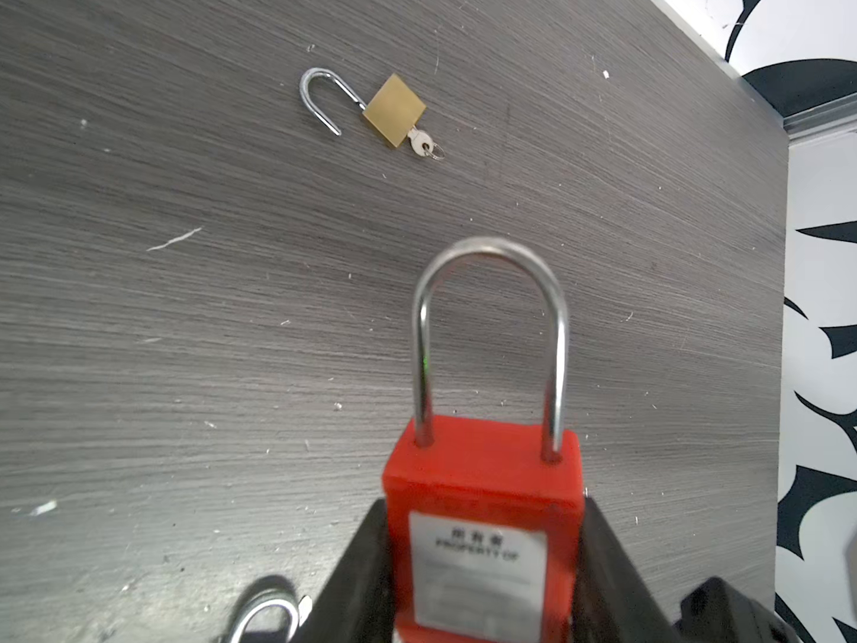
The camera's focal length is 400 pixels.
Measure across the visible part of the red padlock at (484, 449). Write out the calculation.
Physical size ≈ 3.9 cm
Edges: (399, 439), (581, 461)
Size in pixels = sqrt((581 - 399)^2 + (461 - 439)^2) = 183 px
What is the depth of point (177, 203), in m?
0.194
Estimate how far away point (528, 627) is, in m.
0.082
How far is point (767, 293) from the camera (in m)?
0.536
